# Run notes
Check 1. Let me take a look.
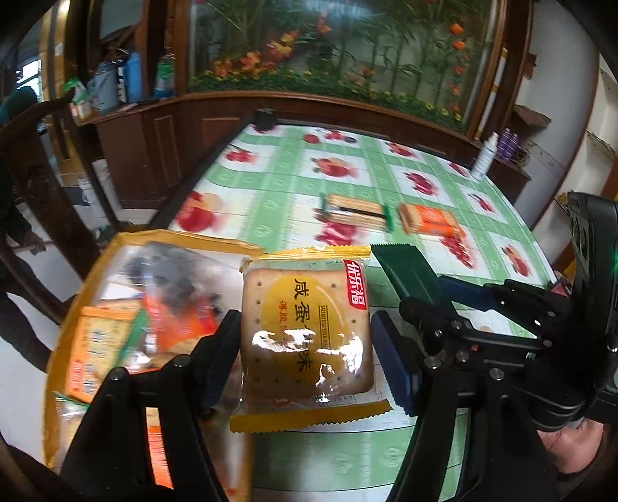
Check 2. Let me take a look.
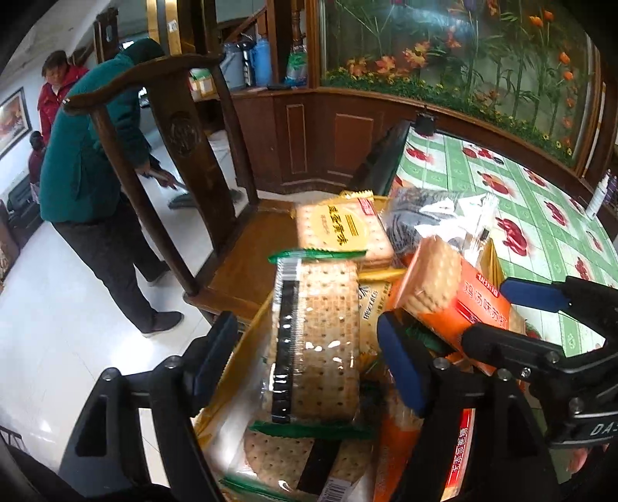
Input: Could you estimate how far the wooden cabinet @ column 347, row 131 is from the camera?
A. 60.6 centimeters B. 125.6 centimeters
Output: B.
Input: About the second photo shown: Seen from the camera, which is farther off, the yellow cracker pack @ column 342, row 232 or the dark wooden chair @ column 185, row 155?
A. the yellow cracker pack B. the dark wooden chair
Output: B.
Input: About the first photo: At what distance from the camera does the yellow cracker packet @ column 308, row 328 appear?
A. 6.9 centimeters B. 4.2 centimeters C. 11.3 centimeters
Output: C.
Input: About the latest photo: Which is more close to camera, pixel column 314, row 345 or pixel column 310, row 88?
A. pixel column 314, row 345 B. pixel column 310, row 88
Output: A.
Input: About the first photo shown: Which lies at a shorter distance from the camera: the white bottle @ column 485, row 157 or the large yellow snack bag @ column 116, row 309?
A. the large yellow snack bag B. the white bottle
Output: A.
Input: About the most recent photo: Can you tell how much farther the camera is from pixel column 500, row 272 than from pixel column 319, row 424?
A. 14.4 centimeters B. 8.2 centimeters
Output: B.
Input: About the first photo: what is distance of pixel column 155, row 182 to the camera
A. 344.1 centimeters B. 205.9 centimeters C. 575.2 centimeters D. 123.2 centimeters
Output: D.
